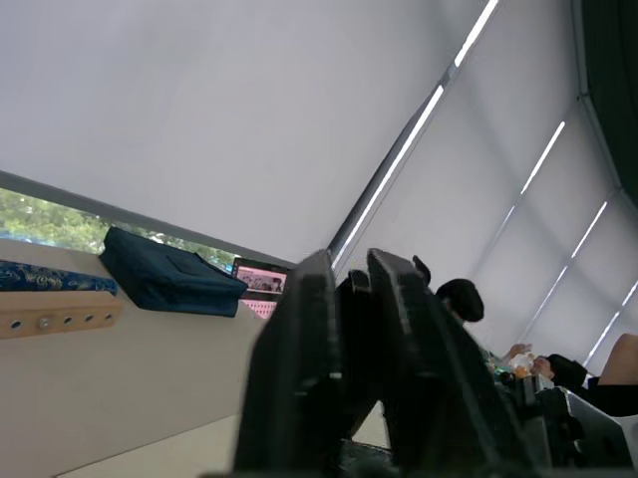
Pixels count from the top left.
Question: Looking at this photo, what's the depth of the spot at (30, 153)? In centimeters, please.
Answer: 53.0 cm.

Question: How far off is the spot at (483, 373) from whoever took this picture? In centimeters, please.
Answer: 6.4 cm.

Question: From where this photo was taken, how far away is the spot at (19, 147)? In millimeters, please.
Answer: 516 mm.

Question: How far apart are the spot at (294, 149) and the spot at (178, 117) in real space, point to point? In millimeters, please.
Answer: 281 mm.

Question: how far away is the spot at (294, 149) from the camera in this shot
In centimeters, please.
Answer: 89.2 cm.

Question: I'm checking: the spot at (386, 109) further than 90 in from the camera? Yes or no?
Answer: No.

